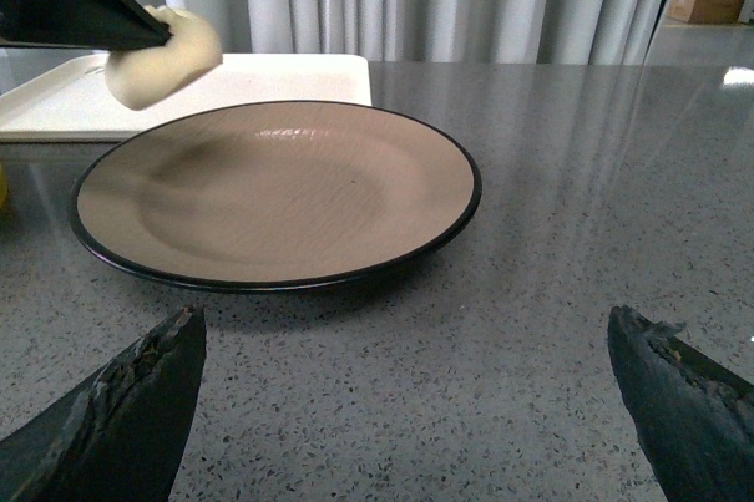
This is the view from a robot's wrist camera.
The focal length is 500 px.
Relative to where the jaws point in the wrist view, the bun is 0.4 inches up.
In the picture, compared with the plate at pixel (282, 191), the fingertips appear lower.
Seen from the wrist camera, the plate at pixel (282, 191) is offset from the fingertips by 2.2 inches left.
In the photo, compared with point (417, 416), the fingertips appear higher.
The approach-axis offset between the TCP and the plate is 8.2 inches.
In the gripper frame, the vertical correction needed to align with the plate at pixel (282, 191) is 3.2 inches down.
